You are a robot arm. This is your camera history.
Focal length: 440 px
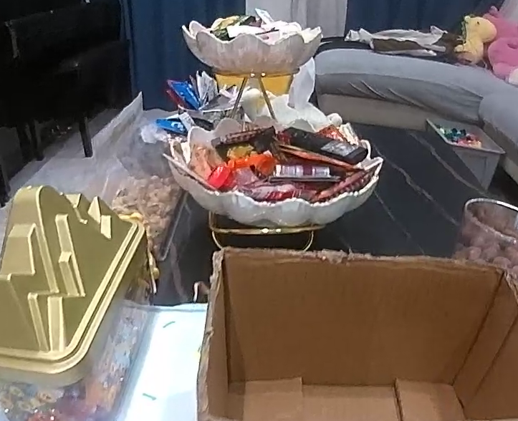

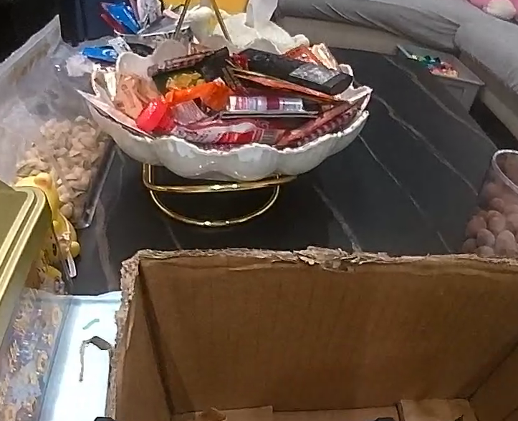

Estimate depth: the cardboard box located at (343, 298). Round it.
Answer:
~20 cm
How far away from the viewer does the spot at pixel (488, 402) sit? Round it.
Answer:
~26 cm
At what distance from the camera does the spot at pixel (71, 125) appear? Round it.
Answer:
~53 cm
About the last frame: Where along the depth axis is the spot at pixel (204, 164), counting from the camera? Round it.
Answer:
~35 cm
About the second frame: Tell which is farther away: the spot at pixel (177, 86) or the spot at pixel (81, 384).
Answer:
the spot at pixel (177, 86)
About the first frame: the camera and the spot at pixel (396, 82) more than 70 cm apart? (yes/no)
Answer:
yes
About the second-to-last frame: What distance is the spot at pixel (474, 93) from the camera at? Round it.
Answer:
~178 cm
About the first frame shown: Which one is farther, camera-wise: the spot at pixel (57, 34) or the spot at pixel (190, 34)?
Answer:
the spot at pixel (57, 34)
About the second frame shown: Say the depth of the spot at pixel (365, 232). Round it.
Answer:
~44 cm
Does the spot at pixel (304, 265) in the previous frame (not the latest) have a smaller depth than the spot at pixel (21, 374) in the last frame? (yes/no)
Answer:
no
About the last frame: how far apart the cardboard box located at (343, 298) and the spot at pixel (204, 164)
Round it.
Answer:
~19 cm
